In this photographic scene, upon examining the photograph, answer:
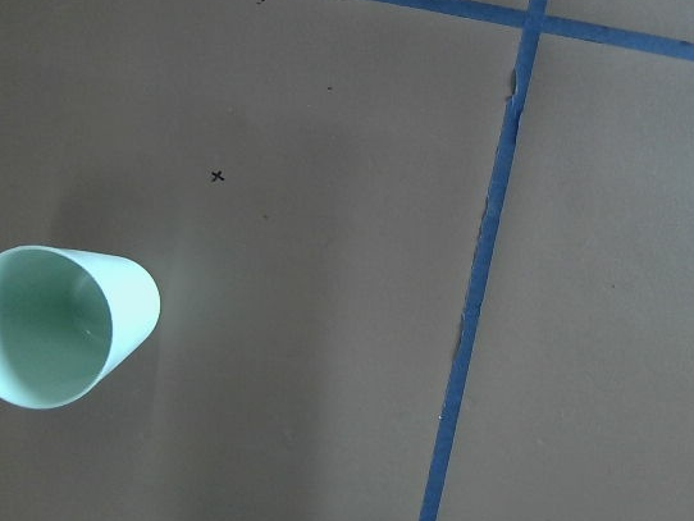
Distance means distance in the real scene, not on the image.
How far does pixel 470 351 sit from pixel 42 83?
30.2cm

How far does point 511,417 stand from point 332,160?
188 mm

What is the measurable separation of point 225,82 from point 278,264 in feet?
0.368

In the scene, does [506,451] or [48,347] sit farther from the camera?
[506,451]

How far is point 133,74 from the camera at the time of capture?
0.355 m

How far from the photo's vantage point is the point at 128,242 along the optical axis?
362 mm

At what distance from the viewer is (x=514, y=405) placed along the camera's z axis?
0.354 m

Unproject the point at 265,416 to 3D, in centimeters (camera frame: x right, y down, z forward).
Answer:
(-4.9, 9.5, 36.5)

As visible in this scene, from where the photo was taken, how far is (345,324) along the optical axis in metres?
0.357

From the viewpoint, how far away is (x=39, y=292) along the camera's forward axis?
33.3cm

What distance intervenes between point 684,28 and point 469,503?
0.308m

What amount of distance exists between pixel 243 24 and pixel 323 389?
0.222 metres

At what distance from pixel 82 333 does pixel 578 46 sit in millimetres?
336

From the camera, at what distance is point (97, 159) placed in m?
0.360

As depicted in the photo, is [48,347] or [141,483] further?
[141,483]

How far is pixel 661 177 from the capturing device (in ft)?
1.110

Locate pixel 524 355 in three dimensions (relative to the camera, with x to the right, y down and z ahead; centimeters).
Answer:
(10.6, 5.7, 35.1)

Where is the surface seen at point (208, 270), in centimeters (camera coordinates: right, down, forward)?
(-8.3, 0.6, 36.0)

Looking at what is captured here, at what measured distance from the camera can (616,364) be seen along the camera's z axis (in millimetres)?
348

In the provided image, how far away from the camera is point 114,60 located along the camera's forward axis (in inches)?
13.97
